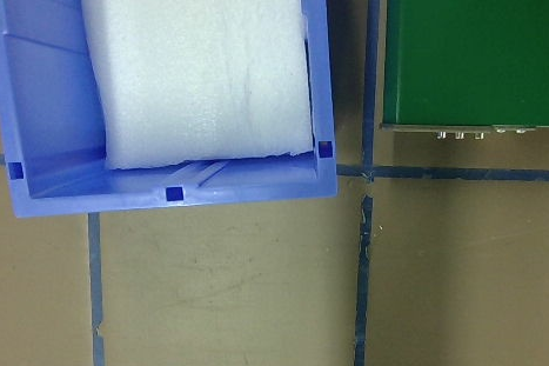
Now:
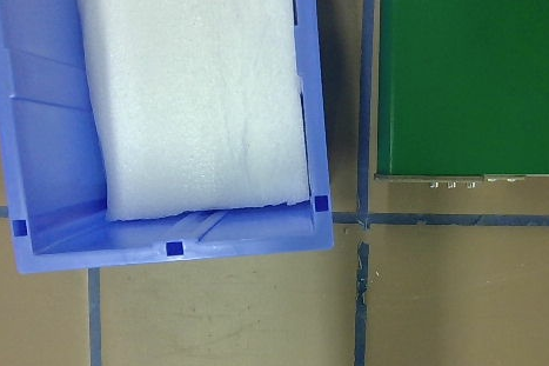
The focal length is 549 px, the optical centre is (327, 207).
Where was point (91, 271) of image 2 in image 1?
[90, 216]
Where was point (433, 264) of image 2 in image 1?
[437, 218]
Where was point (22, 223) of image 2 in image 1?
[18, 165]
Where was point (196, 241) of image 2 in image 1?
[197, 187]
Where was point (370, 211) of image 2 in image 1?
[375, 164]
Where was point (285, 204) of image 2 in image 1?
[287, 154]
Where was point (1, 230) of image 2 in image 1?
out of view
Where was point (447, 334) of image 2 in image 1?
[450, 290]
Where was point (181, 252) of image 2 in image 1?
[181, 197]
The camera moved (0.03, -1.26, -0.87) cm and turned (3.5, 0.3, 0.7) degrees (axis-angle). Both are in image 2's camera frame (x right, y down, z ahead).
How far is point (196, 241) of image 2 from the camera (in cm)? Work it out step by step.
In image 1: (197, 187)
Lens distortion: small
With the camera's turn undone = (197, 187) rotated by (-3.5, -0.3, -0.7) degrees = (194, 222)
Shift in y = 222 - 241 = -19 px
Pixels from centre = 222 - 207 = 15 px
Depth = (focal length * move down - pixels from centre * move ahead) / shift = (549 * (-1.26) - 15 * (-0.87)) / (-19) = (-691.74 - (-13.05)) / (-19) = -678.69 / (-19) = 35.7 cm
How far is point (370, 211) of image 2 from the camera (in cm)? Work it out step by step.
In image 1: (375, 164)
Lens distortion: small
With the camera's turn undone = (375, 164) rotated by (-3.5, -0.3, -0.7) degrees = (372, 197)
Shift in y = 197 - 211 = -14 px
Pixels from centre = 197 - 207 = -10 px
Depth = (focal length * move down - pixels from centre * move ahead) / shift = (549 * (-1.26) - (-10) * (-0.87)) / (-14) = (-691.74 - 8.7) / (-14) = -700.44 / (-14) = 50.0 cm
